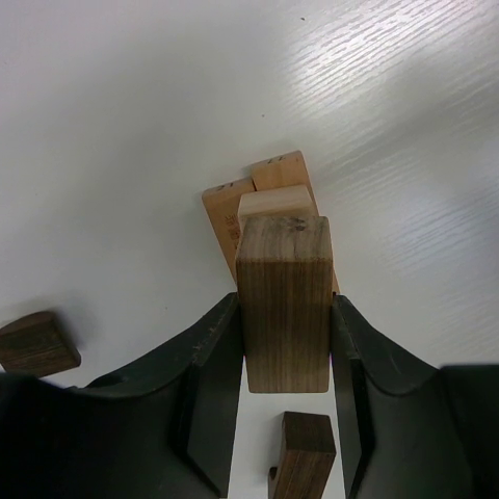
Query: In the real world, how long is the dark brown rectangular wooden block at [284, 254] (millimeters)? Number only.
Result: 62
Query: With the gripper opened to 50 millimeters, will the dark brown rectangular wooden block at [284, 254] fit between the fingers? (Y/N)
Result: Y.
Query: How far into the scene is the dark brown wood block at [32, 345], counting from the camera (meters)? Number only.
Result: 0.202
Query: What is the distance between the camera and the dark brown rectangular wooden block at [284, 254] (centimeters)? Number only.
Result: 12.3
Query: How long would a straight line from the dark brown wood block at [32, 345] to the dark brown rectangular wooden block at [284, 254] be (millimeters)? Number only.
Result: 160
